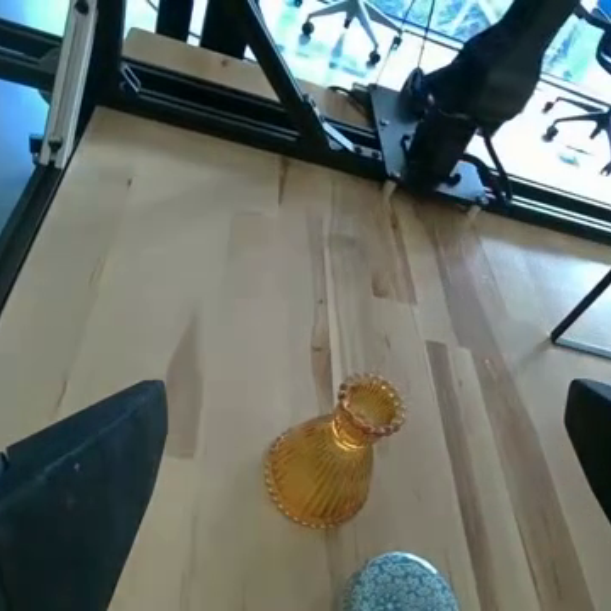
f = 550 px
What side-to-side motion aligns the claw with the amber holder at (x=330, y=442) in centimeters? Leave out the unit. Use signs: + is left.
0.8
Along the tool's pointing axis, how far past the tip is the amber holder at (x=330, y=442) in centimeters? Leave out the unit.
17.4
in my own camera frame should I move up or down so I'm pointing straight at the amber holder at (x=330, y=442)
down
